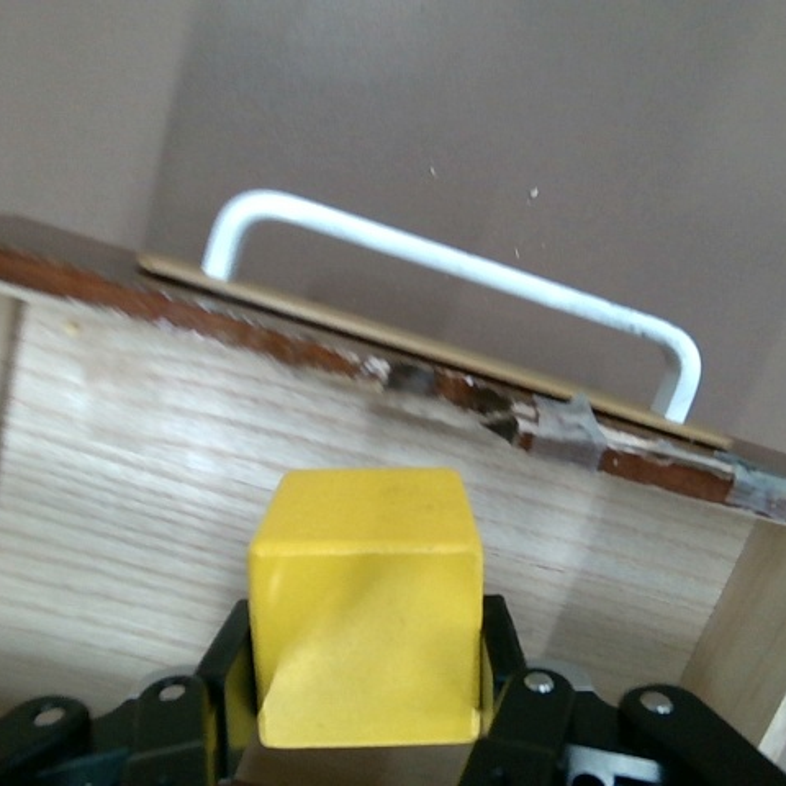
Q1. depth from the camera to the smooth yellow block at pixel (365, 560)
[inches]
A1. Estimated at 5.3 in.

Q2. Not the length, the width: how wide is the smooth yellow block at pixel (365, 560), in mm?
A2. Somewhere near 49 mm.

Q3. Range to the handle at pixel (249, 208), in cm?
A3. It's about 18.7 cm away.

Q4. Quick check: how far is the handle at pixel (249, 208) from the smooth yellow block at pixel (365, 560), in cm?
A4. I get 11.2 cm.

